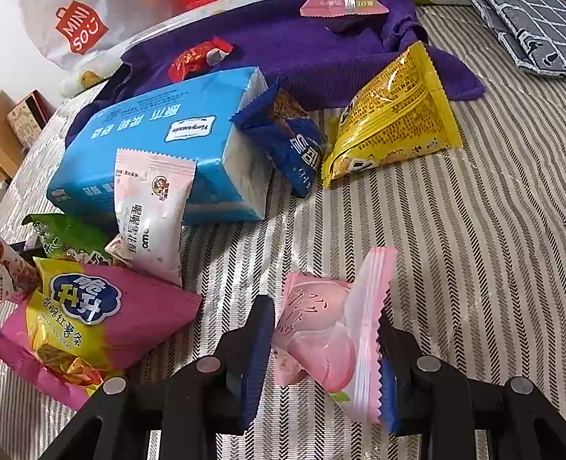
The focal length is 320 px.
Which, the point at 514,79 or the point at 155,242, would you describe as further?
the point at 514,79

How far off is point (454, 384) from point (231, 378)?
57mm

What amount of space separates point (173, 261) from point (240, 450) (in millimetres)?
100

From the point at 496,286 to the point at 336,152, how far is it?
110 mm

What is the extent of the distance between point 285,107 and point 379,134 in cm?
5.7

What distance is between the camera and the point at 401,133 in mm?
159

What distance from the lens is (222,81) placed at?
6.76 inches

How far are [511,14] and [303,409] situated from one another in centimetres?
34.4

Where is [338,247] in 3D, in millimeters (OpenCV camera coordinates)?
(28, 9, 160)

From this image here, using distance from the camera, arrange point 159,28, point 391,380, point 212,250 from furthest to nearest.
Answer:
point 159,28 > point 212,250 > point 391,380

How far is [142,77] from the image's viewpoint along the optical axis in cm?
34.7

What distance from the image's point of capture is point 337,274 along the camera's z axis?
0.497ft

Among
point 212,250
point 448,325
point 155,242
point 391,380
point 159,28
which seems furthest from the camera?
point 159,28

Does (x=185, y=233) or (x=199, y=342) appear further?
(x=185, y=233)

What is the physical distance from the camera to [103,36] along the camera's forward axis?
374 mm

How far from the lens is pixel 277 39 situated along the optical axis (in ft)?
0.993

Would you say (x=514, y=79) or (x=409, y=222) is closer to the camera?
(x=409, y=222)

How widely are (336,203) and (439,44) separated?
217 mm

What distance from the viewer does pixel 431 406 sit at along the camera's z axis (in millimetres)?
59

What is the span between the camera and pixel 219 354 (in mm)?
87

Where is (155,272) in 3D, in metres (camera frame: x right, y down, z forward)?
(-0.068, 0.023, 0.159)

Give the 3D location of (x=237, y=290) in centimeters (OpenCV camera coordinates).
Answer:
(-2.4, 3.2, 16.3)

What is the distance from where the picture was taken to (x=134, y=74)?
1.097 ft
